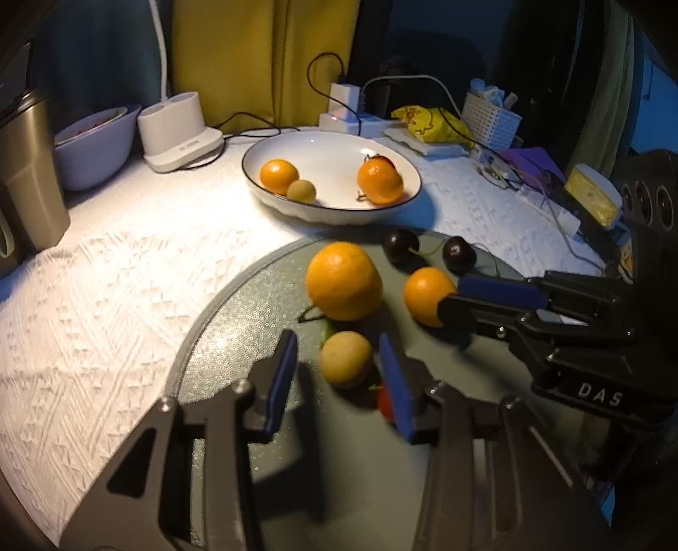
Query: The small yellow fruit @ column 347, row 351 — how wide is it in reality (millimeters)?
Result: About 24 millimeters
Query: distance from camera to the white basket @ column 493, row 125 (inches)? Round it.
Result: About 15 inches
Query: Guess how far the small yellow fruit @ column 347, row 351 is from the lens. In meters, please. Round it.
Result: About 0.12 meters
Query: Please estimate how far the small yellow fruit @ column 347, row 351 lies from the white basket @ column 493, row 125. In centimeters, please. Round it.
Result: About 50 centimeters
